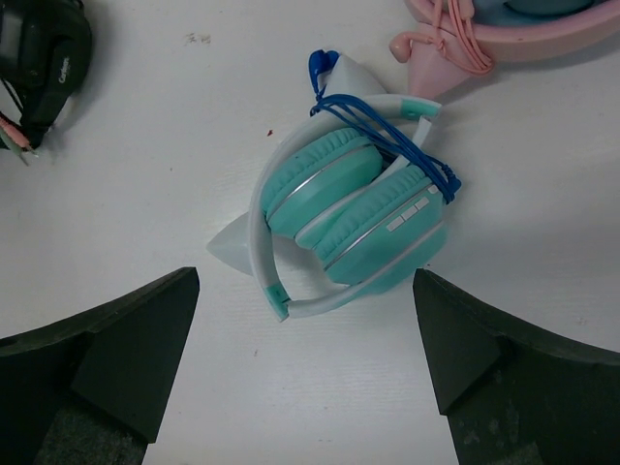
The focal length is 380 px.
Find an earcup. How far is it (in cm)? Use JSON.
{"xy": [341, 162], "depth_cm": 22.0}
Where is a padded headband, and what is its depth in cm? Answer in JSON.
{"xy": [392, 107], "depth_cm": 23.5}
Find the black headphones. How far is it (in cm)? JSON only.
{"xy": [46, 38], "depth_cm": 31.8}
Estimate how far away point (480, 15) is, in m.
0.214
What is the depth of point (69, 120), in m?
0.377
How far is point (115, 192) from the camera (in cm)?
36.3
